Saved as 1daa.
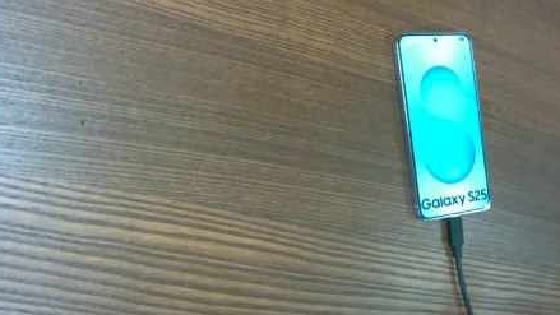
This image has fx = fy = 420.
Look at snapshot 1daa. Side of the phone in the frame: right.
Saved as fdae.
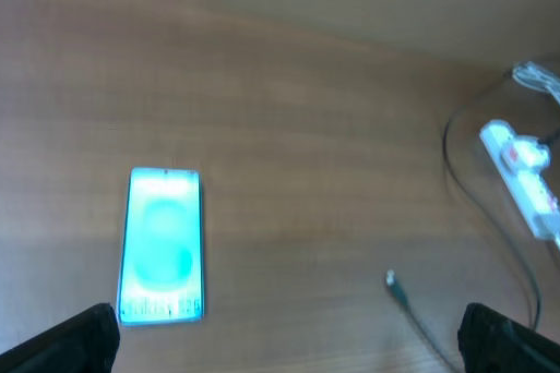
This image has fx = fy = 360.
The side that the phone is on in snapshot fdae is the left.
